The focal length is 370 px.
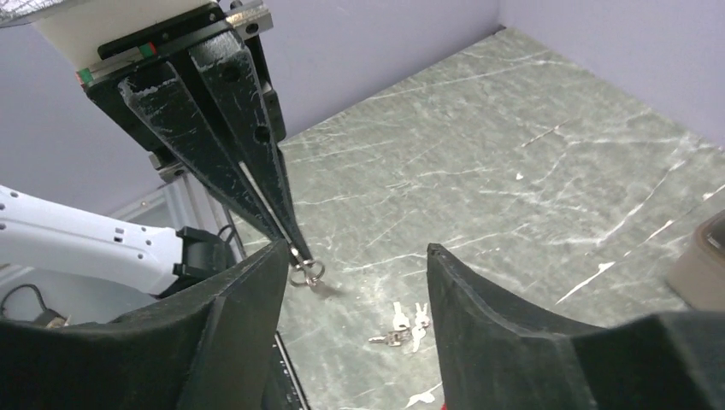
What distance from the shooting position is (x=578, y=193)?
1.830 ft

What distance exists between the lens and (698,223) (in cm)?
50.2

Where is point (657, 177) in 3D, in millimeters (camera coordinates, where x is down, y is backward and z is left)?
(-39, -551, -433)

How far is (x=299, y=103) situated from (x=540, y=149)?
0.45 meters

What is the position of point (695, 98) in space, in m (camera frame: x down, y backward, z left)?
(-0.161, -0.562, -0.500)

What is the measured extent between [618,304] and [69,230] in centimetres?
61.6

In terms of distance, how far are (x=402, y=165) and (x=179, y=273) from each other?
383 mm

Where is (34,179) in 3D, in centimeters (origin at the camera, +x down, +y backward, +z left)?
(-3.7, -57.7, 52.6)

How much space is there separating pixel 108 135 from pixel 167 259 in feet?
1.03

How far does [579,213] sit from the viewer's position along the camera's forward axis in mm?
539

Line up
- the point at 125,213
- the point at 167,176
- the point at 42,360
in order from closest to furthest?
the point at 42,360 < the point at 167,176 < the point at 125,213

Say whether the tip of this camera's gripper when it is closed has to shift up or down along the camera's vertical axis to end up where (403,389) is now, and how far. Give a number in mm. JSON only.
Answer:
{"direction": "down", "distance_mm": 208}

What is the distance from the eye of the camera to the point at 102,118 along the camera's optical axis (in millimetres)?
564

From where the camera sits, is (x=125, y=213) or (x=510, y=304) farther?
(x=125, y=213)

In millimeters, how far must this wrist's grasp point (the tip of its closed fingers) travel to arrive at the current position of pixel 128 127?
111

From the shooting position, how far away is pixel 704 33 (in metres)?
0.51

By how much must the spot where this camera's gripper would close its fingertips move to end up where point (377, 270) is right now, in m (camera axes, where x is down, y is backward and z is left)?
(0.079, -0.391, -0.018)

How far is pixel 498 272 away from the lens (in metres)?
0.51

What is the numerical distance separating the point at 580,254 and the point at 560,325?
51.1cm

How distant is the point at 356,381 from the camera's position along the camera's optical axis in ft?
1.51

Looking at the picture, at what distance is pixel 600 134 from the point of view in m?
0.61

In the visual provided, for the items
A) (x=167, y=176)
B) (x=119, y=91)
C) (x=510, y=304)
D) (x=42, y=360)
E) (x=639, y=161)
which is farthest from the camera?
(x=639, y=161)

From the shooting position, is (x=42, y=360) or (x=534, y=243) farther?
(x=534, y=243)

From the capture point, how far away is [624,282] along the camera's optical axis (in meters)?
0.48

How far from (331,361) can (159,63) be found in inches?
16.82

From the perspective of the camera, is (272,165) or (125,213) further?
(125,213)

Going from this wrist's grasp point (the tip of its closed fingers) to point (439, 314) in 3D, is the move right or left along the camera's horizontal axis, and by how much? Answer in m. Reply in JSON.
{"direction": "right", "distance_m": 0.027}
